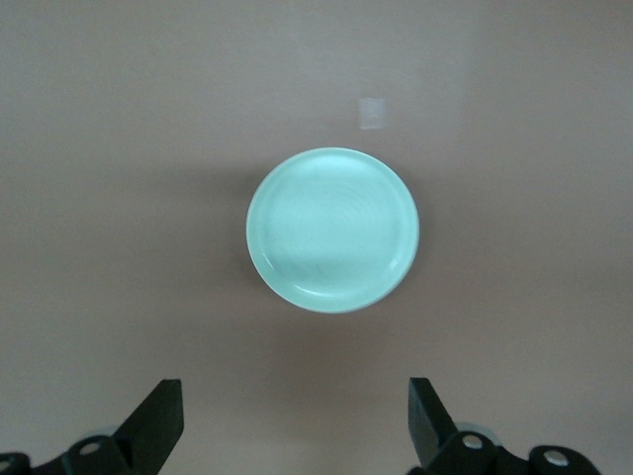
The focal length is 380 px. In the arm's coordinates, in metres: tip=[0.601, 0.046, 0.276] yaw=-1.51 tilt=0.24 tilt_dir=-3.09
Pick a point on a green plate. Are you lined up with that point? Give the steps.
Green plate: at (332, 223)
Where the gripper would land: (310, 217)
Offset right in the image ≈ 0.025 m
Offset up in the image ≈ -0.008 m
Image right, in the arm's axes = (cos(yaw), sin(yaw)) = (cos(-1.51), sin(-1.51)) = (0.061, -0.998)
Image up, in the arm's axes = (-sin(yaw), cos(yaw)) = (0.998, 0.061)
Move = offset right × image right + offset up × image up = 0.025 × (0.061, -0.998) + (-0.008) × (0.998, 0.061) = (-0.006, -0.025) m
New position = tip + move = (0.601, 0.046) + (-0.006, -0.025) = (0.595, 0.021) m
Length of the move = √((-0.006)² + (-0.025)²) = 0.026 m
Lined up (within 0.02 m)? 0.026 ≥ 0.02, so no
